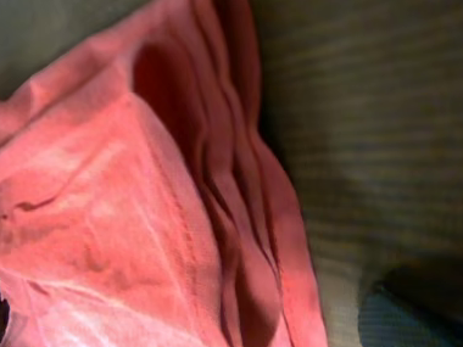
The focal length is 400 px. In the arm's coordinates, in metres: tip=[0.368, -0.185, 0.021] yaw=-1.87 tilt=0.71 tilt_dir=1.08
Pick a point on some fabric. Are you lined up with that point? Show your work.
Fabric: at (95, 190)
Spot straight below the gripper: (205, 281)
Error right in the image ≈ -0.066 m
Error up in the image ≈ 0.003 m
Image right, in the arm's axes = (cos(yaw), sin(yaw)) = (cos(-1.87), sin(-1.87)) = (-0.295, -0.956)
Image up, in the arm's axes = (-sin(yaw), cos(yaw)) = (0.956, -0.295)
Move = error right · image right + error up · image up = -0.066 · (-0.295, -0.956) + 0.003 · (0.956, -0.295) = (0.022, 0.062) m
Goal = tip + move = (0.368, -0.185) + (0.022, 0.062) = (0.390, -0.123) m
Length of the move = √(0.022² + 0.062²) = 0.066 m
Lined up (within 0.02 m)? 0.066 ≥ 0.02, so no
